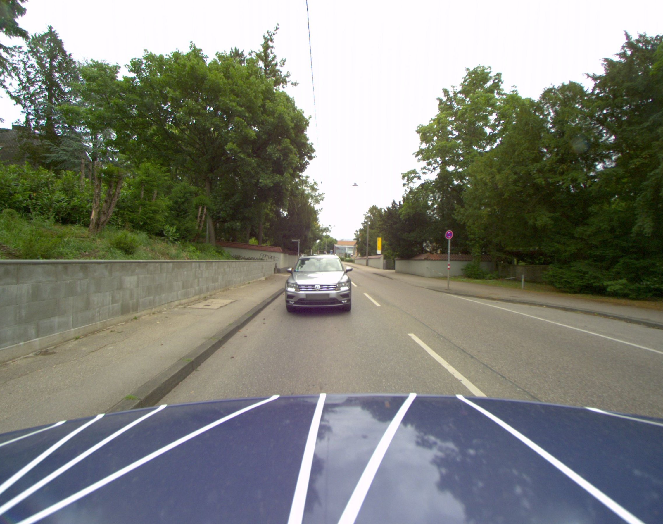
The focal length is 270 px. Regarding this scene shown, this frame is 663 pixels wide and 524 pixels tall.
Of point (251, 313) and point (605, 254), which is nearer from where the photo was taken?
point (251, 313)

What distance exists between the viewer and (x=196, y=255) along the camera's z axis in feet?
40.0

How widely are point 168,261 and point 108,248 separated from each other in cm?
226

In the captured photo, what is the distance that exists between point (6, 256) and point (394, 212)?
84.9 ft

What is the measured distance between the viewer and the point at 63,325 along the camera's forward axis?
3.87 metres

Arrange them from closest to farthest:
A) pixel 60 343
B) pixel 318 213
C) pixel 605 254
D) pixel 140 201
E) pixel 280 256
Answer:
1. pixel 60 343
2. pixel 140 201
3. pixel 605 254
4. pixel 280 256
5. pixel 318 213

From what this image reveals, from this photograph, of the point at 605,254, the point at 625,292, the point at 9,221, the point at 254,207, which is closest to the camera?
the point at 9,221

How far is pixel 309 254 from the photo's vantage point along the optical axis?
252 ft

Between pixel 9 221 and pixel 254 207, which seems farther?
pixel 254 207

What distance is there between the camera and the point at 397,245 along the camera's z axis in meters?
28.2

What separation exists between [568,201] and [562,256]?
2532 mm

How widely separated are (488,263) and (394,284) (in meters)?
11.2

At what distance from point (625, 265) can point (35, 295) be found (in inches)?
668

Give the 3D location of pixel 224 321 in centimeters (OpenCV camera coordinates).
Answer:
(-256, 141, 624)

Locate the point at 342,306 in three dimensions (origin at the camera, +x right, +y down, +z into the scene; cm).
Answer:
(25, 114, 680)

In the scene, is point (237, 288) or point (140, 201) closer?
point (140, 201)

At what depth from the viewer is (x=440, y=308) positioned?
8873 mm

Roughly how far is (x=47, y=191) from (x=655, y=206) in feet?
63.5

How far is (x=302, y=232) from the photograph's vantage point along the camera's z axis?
2469 cm

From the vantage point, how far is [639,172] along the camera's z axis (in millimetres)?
10958

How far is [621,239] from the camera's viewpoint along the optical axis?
39.6 feet

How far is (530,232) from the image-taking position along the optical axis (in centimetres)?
1386

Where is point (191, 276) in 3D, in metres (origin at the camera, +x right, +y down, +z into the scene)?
(-4.18, 0.42, 7.76)
